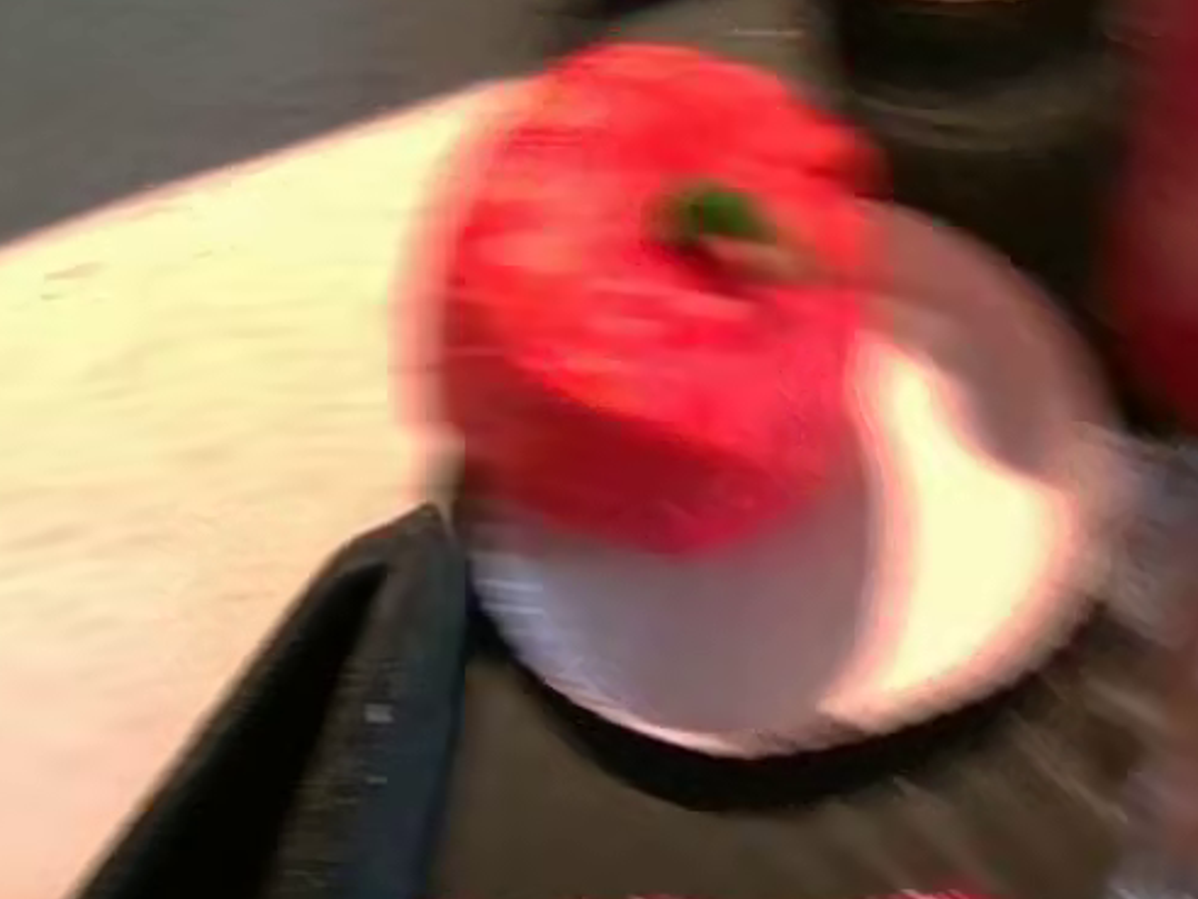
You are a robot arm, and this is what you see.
Prompt: Is the width of the red pepper under 20 centimetres? (Y/N)
Response: Y

Prompt: How should the white plate located at x=792, y=641 be displaced, using the camera's left/right, up/down and forward/back directions, so that it sits where the red pepper located at x=663, y=235 is?
Response: left by 2.0 centimetres / up by 6.2 centimetres / back by 3.7 centimetres

